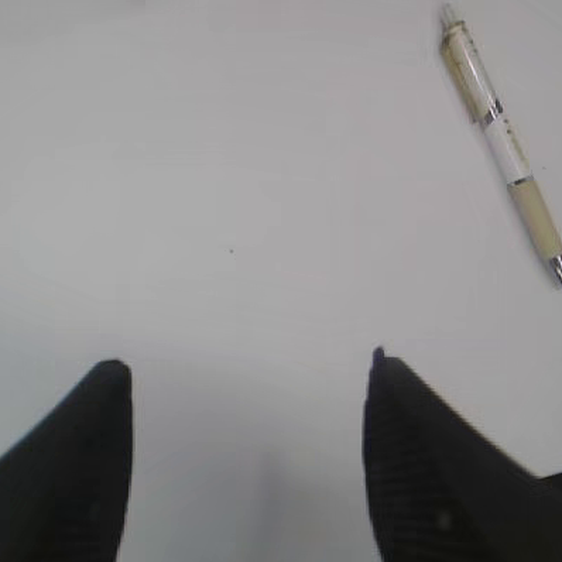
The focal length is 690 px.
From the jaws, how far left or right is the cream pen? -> Around 12.4 cm right.
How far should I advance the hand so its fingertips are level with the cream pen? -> Looks like 22.2 cm.
